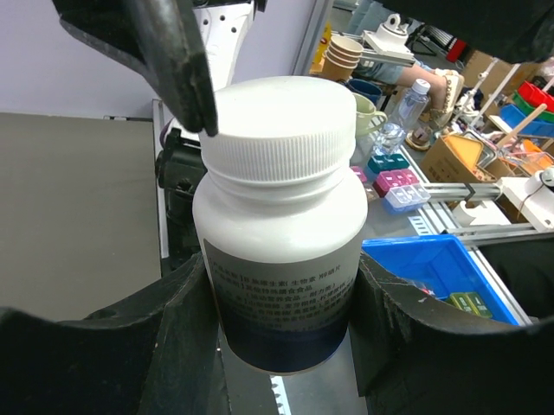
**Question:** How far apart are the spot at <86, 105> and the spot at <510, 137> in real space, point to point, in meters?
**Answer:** 2.576 meters.

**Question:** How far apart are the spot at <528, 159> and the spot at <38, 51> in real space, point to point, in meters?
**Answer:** 2.728 meters.

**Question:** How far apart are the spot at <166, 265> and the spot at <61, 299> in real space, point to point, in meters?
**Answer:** 0.127 meters.

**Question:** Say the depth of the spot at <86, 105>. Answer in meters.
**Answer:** 0.647 meters.

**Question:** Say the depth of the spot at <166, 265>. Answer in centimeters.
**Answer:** 46.5 centimeters.

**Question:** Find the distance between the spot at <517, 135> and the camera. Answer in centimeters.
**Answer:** 236.5 centimeters.

